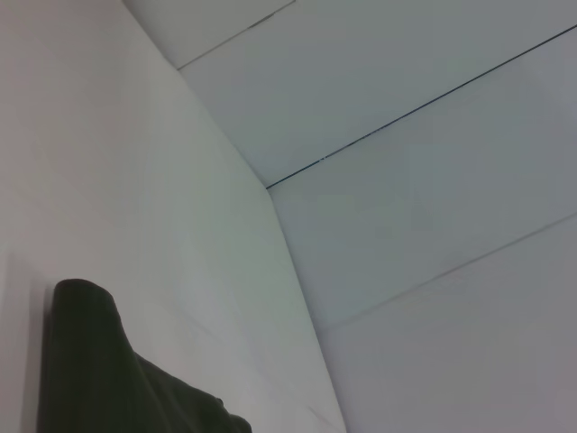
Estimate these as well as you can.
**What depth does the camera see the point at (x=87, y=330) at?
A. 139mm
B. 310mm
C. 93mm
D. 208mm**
B.

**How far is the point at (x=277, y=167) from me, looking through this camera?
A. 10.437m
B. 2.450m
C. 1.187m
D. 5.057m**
C.

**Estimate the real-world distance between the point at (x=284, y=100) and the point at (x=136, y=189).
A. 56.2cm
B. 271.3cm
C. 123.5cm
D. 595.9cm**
A.

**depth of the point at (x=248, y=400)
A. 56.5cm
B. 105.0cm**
A.

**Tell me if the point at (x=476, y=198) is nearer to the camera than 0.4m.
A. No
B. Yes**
A.

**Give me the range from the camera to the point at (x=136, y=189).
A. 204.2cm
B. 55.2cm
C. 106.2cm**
B.

